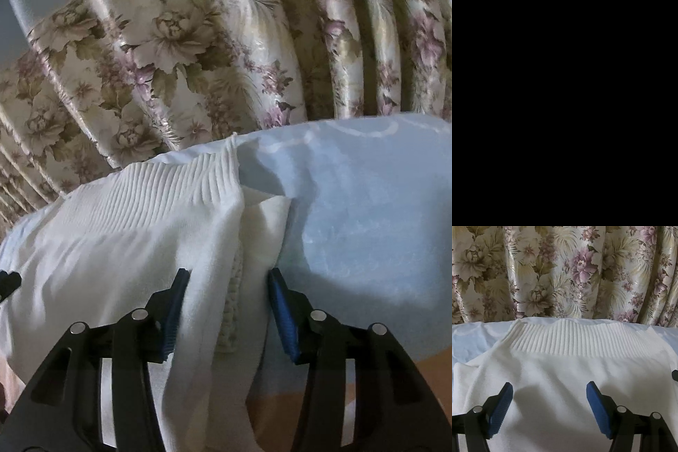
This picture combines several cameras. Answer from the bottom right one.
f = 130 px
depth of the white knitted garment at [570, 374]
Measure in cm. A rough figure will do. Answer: 18cm
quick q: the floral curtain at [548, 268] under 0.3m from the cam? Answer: no
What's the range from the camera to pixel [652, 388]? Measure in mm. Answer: 164mm
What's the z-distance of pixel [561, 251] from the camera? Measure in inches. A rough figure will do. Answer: 15in
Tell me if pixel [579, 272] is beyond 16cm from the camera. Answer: yes
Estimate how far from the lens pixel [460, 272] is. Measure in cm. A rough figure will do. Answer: 28cm
